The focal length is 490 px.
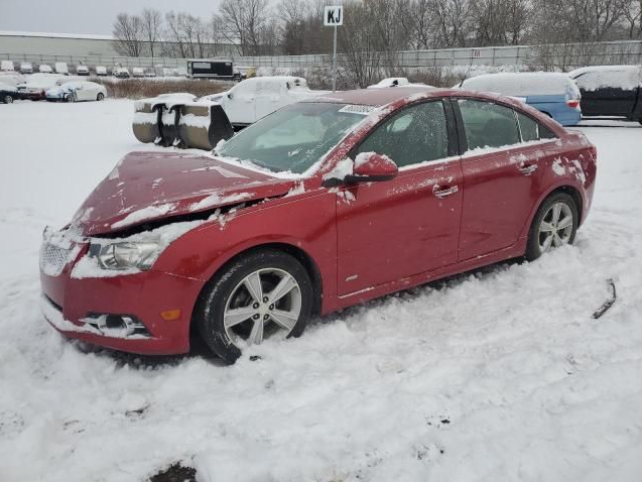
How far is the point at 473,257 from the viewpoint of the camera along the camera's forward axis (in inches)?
151

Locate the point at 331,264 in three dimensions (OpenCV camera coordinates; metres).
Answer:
(0.06, 0.15, 3.10)

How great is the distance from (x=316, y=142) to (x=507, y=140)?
1658 mm

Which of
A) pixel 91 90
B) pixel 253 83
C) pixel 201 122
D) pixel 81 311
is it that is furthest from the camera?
pixel 91 90

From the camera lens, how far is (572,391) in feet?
8.46

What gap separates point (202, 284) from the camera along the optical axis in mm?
2681

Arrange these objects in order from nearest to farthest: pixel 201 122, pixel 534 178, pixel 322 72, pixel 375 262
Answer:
1. pixel 375 262
2. pixel 534 178
3. pixel 201 122
4. pixel 322 72

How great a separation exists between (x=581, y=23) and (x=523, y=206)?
133ft

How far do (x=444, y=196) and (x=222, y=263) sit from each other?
168 cm

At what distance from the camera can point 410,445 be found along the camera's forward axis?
2252 millimetres

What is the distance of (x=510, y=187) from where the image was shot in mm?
3888

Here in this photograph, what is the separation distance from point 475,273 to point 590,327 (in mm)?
1134

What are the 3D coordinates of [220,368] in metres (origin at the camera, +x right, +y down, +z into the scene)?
(-0.58, 0.73, 2.85)

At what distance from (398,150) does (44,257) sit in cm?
237

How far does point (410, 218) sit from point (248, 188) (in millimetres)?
1147

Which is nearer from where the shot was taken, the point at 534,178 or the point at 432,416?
the point at 432,416

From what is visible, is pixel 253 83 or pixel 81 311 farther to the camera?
pixel 253 83

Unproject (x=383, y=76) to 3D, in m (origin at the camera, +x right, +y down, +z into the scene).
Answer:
(3.13, -8.26, 24.78)

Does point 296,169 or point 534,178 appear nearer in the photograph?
point 296,169

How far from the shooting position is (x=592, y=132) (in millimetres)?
13499

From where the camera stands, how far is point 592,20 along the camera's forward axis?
121ft

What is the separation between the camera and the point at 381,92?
12.6ft

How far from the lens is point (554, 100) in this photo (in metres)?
12.2
